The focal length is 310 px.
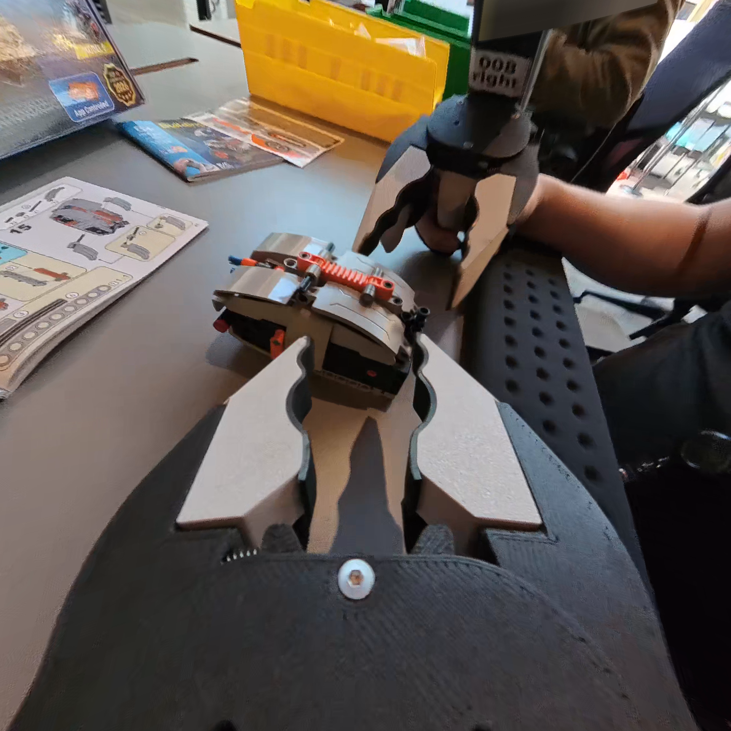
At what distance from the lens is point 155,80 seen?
0.430 m

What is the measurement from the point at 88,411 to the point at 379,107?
51.7cm

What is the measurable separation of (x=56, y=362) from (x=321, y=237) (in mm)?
216

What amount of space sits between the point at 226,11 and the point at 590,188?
14.183 ft

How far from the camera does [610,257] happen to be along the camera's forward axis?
315 mm

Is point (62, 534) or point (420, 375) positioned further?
point (62, 534)

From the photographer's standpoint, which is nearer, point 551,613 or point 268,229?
point 551,613

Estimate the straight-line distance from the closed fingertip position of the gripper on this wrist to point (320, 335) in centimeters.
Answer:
2.7

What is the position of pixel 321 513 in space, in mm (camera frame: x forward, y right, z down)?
(153, -22, 74)

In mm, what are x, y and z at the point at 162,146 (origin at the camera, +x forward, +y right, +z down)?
(318, -211, -228)

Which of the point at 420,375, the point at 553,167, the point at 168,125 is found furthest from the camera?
the point at 553,167

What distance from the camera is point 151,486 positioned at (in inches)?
2.73

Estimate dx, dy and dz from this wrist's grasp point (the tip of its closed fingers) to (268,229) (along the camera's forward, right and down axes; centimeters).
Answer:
(12.9, -8.8, -11.0)

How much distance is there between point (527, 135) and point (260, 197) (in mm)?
241

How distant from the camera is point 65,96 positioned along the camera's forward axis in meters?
0.261

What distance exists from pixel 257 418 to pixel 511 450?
0.069m

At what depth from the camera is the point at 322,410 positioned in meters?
0.186

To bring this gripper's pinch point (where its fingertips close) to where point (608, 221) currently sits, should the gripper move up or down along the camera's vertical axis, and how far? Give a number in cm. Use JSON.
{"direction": "up", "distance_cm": 12.6}

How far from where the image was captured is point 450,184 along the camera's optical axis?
24.2 cm

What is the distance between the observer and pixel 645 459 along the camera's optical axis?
0.708 feet

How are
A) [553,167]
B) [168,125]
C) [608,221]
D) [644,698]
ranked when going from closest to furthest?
[644,698] < [608,221] < [168,125] < [553,167]

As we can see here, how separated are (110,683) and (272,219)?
12.48 inches

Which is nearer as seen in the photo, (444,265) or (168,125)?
(444,265)

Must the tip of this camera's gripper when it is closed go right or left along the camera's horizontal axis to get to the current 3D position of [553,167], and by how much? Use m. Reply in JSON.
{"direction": "right", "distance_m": 0.547}

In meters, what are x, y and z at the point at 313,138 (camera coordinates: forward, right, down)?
(0.421, -0.071, -0.312)

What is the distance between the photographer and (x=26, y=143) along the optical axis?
23.9 centimetres

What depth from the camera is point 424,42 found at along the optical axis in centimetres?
50.5
